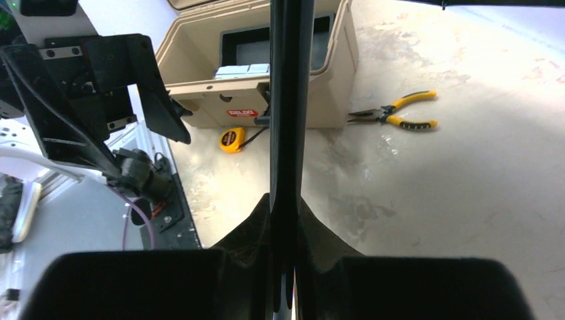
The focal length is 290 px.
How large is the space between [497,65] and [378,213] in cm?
34.4

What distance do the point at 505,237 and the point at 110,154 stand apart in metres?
0.484

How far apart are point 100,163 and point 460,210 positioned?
462 mm

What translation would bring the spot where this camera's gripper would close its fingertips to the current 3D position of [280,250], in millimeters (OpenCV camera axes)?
(-1, 4, -47)

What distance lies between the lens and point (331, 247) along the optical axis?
8.9 centimetres

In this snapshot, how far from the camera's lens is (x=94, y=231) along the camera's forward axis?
723 mm

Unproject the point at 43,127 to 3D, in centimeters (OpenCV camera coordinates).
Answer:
(-20.9, -3.2, 24.5)

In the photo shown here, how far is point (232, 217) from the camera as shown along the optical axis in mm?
587

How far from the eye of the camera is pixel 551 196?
1.288 ft

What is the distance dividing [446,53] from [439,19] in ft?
0.332

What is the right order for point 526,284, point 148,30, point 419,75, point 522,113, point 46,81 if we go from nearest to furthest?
point 46,81 → point 526,284 → point 522,113 → point 419,75 → point 148,30

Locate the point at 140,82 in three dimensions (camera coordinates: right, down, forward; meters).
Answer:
(-0.155, -0.085, 0.301)

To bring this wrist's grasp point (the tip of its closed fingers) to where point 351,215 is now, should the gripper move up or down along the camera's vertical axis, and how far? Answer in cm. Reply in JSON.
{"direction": "down", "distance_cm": 6.1}

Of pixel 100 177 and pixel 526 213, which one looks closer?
pixel 526 213

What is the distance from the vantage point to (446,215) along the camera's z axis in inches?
17.06

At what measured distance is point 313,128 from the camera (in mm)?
603

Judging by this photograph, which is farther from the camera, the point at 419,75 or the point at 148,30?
the point at 148,30

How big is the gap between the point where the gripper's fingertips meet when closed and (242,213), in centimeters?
44.8

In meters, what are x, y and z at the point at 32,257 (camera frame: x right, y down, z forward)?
(-0.691, 0.251, 0.772)

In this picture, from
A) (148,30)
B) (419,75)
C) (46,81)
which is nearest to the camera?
(46,81)

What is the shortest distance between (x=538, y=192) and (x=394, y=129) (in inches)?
8.99

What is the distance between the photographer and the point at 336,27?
0.461 metres

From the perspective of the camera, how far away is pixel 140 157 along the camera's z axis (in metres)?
0.594

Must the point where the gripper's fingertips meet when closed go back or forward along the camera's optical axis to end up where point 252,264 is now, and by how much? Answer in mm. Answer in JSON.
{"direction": "back", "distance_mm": 77}

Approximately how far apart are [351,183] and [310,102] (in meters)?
0.161

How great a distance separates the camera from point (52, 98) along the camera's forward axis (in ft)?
0.754

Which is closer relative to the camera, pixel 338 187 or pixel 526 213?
pixel 526 213
